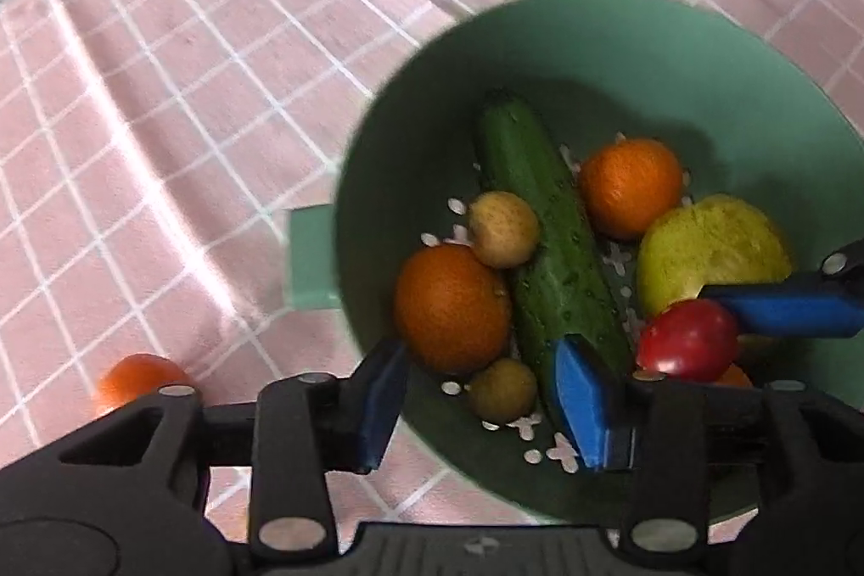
Operator: The orange at (451,309): how wide? Answer in millimeters. Tell me briefly.
Robot: I'd say 41 mm.
Operator: How far off is the green bowl at (606,64) from whoever took this picture? Answer in millimeters. Tell me briefly.
Robot: 265 mm.
Operator: Taking depth into account, what's the distance between the orange at (451,309) and the green bowl at (606,64)? Answer in millimeters. Tell me briefly.
Robot: The distance is about 127 mm.
